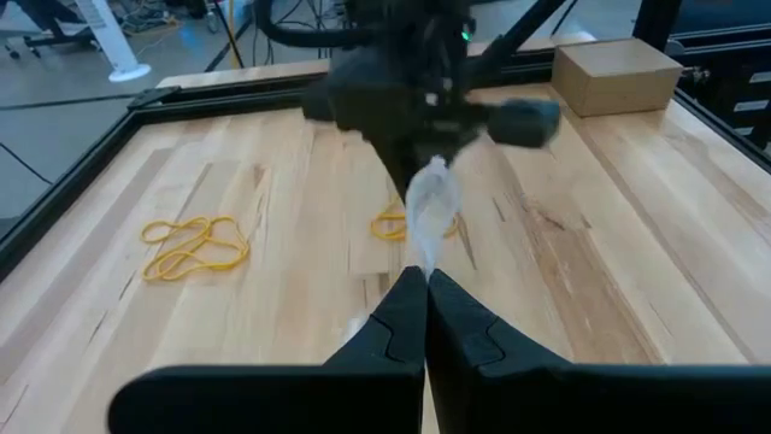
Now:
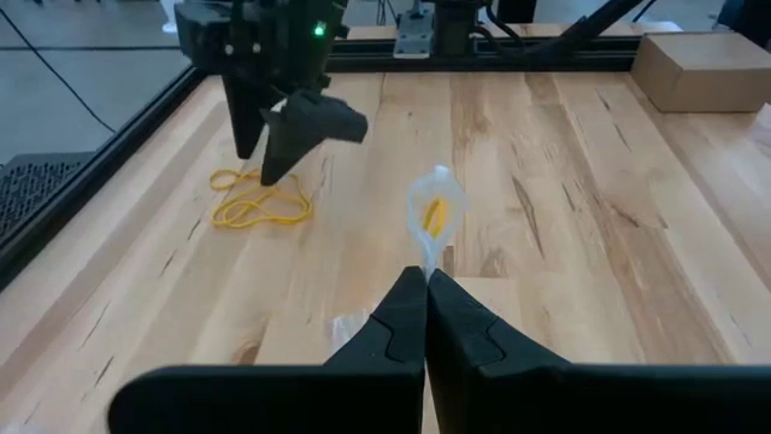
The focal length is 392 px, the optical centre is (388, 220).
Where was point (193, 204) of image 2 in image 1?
[125, 261]
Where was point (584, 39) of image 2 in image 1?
[505, 54]
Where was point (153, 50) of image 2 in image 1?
[96, 101]
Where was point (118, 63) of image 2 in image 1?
[62, 118]
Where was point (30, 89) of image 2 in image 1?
out of view
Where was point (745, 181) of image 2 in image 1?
[657, 174]
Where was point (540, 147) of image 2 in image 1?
[470, 163]
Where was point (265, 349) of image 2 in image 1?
hidden
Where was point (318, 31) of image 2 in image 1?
moved
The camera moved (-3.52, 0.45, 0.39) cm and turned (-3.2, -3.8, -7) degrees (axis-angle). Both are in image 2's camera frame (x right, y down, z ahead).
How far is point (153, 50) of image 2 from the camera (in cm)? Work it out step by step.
In image 1: (96, 101)
Lens distortion: small
With the camera's turn undone = (96, 101) rotated by (3.2, 3.8, 7) degrees = (146, 50)
Parallax in x = 146 - 153 = -7 px, too small to triangulate
Depth ~ 258.7 cm
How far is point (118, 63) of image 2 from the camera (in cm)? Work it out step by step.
In image 1: (62, 118)
Lens distortion: small
With the camera's turn undone = (62, 118) rotated by (3.2, 3.8, 7) degrees = (114, 64)
Parallax in x = 114 - 118 = -4 px, too small to triangulate
Depth ~ 245.1 cm
